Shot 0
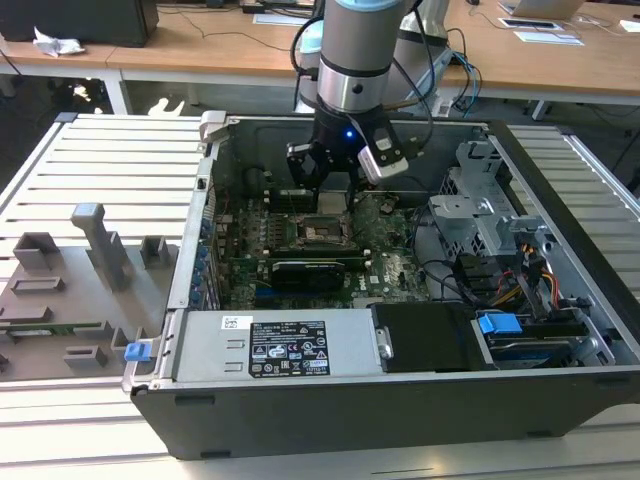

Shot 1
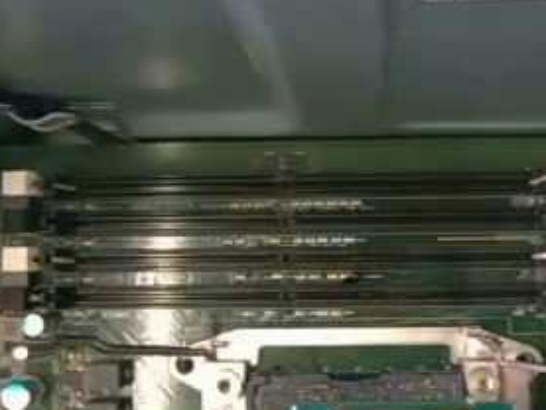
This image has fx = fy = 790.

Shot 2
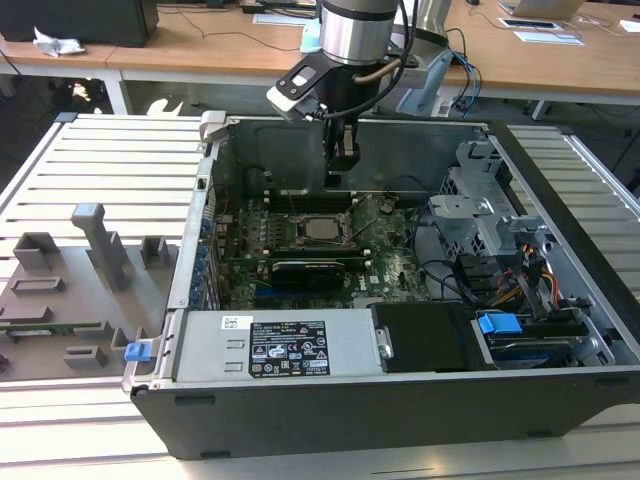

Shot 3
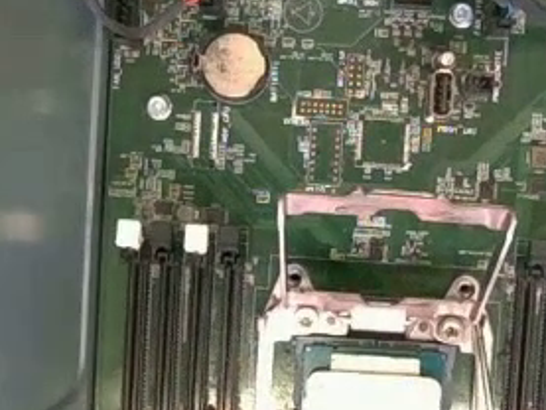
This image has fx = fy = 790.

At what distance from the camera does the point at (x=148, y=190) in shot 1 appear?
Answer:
About 22.5 cm from the camera.
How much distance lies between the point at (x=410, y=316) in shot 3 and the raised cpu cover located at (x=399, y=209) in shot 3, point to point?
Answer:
Roughly 3.4 cm in a straight line.
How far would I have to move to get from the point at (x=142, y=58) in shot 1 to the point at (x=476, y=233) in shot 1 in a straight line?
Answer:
Straight line: 10.4 cm.
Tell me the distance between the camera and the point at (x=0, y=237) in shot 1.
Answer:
I'd say 23.0 cm.
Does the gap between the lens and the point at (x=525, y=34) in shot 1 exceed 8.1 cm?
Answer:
yes
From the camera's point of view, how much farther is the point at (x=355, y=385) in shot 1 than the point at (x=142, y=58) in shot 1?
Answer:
The gap is 5.4 cm.
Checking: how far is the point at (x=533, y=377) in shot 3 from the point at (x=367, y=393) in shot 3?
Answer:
roughly 5.5 cm
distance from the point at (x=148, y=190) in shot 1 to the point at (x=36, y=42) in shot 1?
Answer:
They're about 7.9 cm apart.
